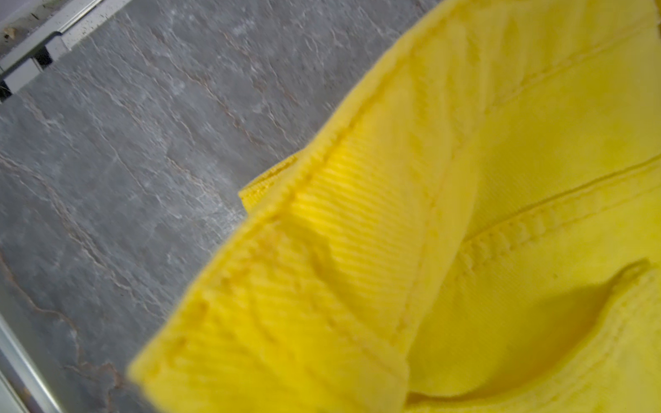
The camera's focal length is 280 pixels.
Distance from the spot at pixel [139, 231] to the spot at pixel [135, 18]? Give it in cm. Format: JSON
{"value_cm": 9.2}
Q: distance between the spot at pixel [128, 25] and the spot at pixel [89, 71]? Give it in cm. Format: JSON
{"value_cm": 2.7}
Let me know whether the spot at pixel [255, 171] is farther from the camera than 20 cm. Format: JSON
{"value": false}
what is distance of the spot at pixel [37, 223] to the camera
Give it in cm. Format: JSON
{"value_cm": 14.3}
